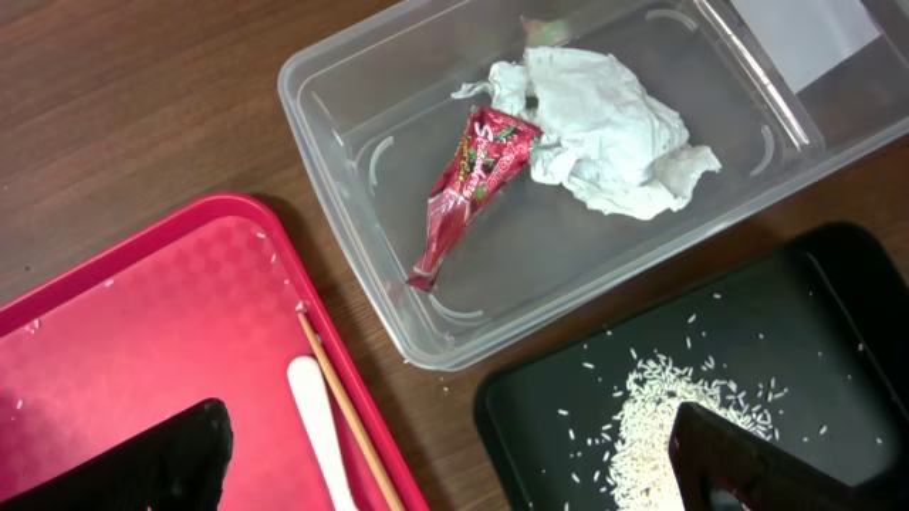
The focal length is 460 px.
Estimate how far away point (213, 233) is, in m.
0.336
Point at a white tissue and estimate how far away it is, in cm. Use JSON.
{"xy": [614, 154], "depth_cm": 27.5}
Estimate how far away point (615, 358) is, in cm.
30.9
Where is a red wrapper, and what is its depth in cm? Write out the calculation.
Position in the image: (500, 135)
Endpoints: (419, 288), (511, 114)
Size in the image = √((511 - 419)² + (288 - 114)²) = 197 px
Physical size ≈ 13.4 cm
Depth = focal length · physical size / size in the image = 460 · 13.4 / 197 = 31.3 cm
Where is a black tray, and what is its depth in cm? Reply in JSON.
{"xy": [813, 303], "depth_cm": 31.1}
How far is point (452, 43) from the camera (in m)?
0.299
